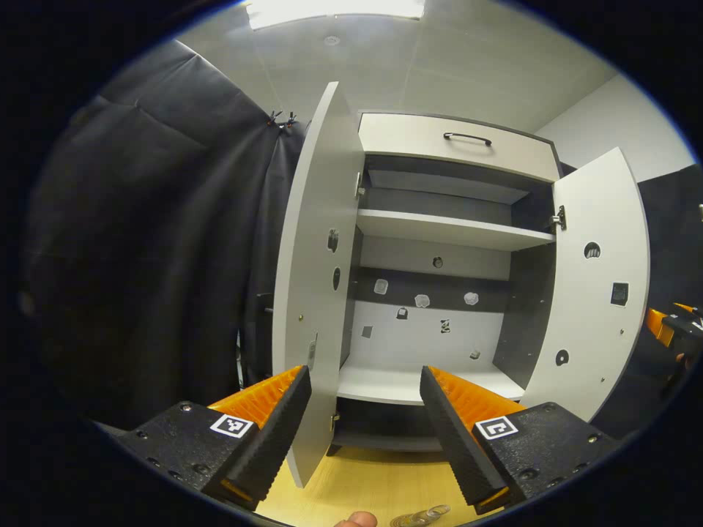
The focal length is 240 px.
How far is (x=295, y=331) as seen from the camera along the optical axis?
0.724 ft

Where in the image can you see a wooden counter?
(370, 483)

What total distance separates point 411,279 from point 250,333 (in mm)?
591

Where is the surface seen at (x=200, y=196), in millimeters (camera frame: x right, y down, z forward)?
(-443, -219, 551)

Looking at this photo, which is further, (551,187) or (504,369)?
(504,369)

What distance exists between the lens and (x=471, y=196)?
606mm

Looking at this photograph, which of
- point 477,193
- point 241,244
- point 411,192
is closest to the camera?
point 477,193

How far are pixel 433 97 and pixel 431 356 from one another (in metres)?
1.981

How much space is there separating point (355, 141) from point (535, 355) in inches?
25.16

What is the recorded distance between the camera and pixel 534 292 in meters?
0.442

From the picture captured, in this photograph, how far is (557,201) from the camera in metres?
0.358

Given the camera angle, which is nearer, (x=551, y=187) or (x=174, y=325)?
(x=551, y=187)

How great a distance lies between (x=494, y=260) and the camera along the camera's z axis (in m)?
0.617

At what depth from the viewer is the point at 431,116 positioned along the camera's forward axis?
440mm

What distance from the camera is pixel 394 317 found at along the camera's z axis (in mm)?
657

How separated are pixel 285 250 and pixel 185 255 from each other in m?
0.500

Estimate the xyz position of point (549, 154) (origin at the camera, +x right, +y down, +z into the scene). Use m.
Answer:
(0.501, -0.326, 0.373)

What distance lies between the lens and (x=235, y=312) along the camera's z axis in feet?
2.351

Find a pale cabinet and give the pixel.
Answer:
(447, 241)
